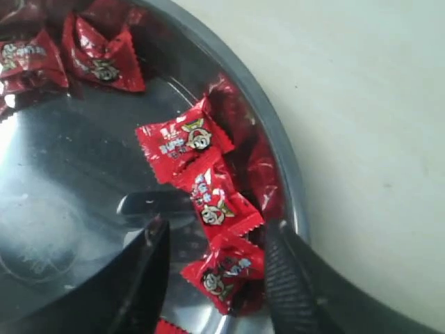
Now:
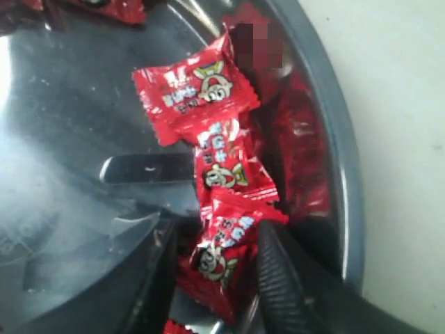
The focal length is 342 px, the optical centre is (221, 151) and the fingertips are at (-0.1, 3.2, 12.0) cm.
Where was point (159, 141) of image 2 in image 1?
[158, 180]
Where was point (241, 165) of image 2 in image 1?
[223, 201]
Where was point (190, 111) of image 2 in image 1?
[180, 156]
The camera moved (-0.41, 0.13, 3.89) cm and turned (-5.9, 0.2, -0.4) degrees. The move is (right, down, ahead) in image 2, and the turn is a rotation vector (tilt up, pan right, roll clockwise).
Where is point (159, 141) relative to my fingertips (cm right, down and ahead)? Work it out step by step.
Match in image 1: (158, 180)
Lens distortion: small
Without the rotation = (158, 180) rotated by (5.9, -0.2, 0.4) degrees = (157, 144)
Disparity in y = 144 - 141 = 3 px, too small to triangulate
Estimated depth ~ 12.0 cm
Right of the camera = (x - centre x) * depth / focal length = (159 - 221) * 12.0 / 342 = -2.2 cm
Down from the camera = (y - centre y) * depth / focal length = (141 - 151) * 12.0 / 342 = -0.4 cm
From the fingertips = (right, down, depth) - fingertips = (-2.2, -0.4, 12.0) - (-0.1, 3.2, 12.0) = (-2.1, -3.6, 0.0) cm
Between the fingers? no
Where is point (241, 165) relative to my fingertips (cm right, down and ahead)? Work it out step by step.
Match in image 1: (223, 201)
Lens distortion: small, but the shift is too small to rely on once the turn is undone
Estimated depth ~ 11.6 cm
Right of the camera = (x - centre x) * depth / focal length = (241 - 221) * 11.6 / 342 = 0.7 cm
Down from the camera = (y - centre y) * depth / focal length = (165 - 151) * 11.6 / 342 = 0.5 cm
From the fingertips = (right, down, depth) - fingertips = (0.7, 0.5, 11.6) - (-0.1, 3.2, 12.0) = (0.8, -2.7, -0.4) cm
Between the fingers? no
